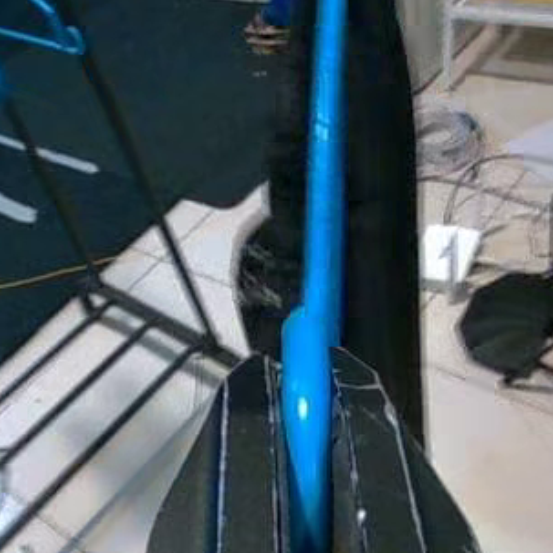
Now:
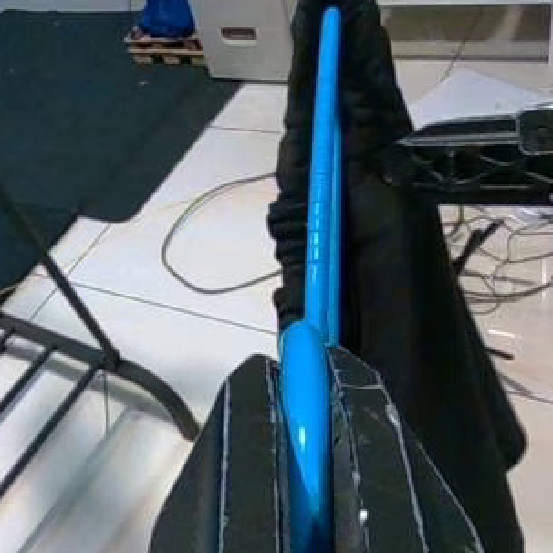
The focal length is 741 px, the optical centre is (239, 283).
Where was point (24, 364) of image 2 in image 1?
[118, 336]
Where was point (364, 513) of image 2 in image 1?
on the gripper
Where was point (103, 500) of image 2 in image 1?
hidden
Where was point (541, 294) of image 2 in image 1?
out of view
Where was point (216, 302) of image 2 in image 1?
hidden
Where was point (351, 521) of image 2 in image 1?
on the gripper
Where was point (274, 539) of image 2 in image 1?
on the gripper
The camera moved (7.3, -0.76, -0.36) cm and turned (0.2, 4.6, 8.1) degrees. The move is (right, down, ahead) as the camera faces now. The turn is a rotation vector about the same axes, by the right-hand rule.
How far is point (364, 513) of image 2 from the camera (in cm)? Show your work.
Match in image 1: it moves with the camera, so can't triangulate
Depth by eye ≈ 7.0 cm
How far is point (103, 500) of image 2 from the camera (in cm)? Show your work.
Match in image 1: hidden, so can't triangulate
Depth by eye ≈ 107.6 cm
